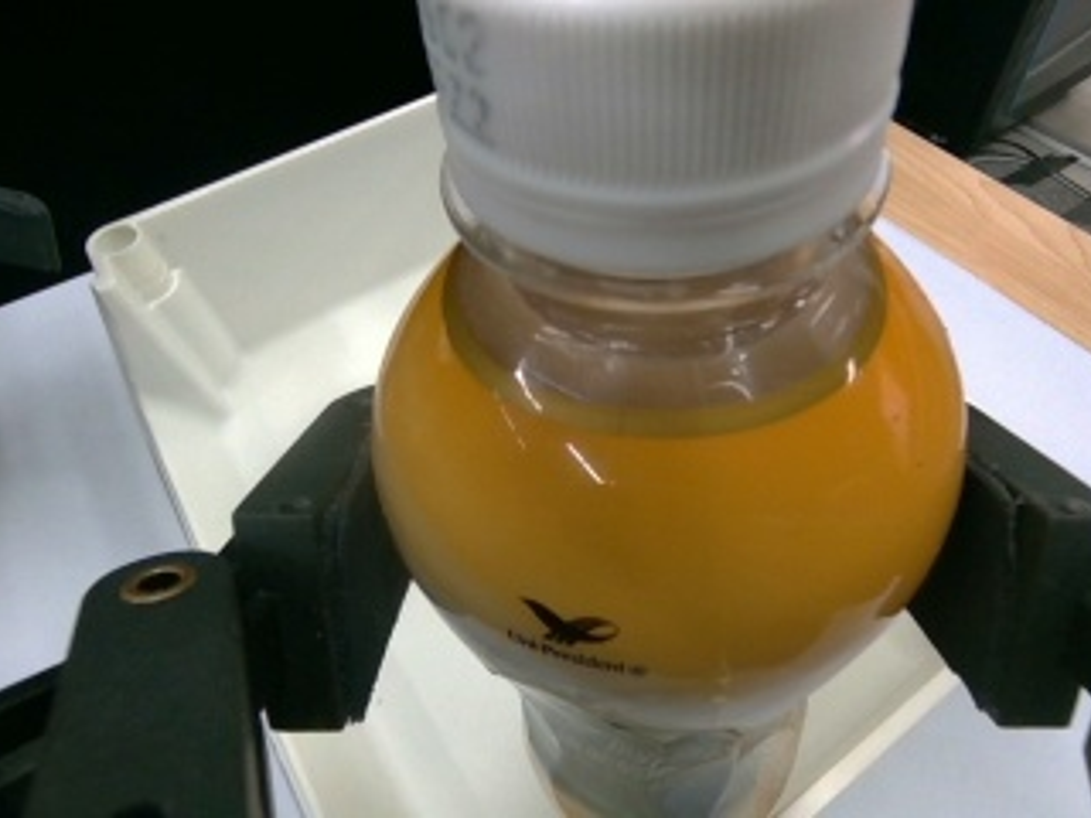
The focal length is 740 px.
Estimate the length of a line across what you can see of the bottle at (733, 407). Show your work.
Actual size ≈ 5.9 cm
Endpoints: (376, 407), (963, 407)
Size in the image = 963 - 376 = 587 px
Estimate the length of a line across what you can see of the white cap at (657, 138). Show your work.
Actual size ≈ 3.1 cm
Endpoints: (448, 138), (881, 138)
Size in the image = 881 - 448 = 433 px
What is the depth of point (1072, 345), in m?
0.328
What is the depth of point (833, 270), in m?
0.062
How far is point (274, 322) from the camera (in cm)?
33.4
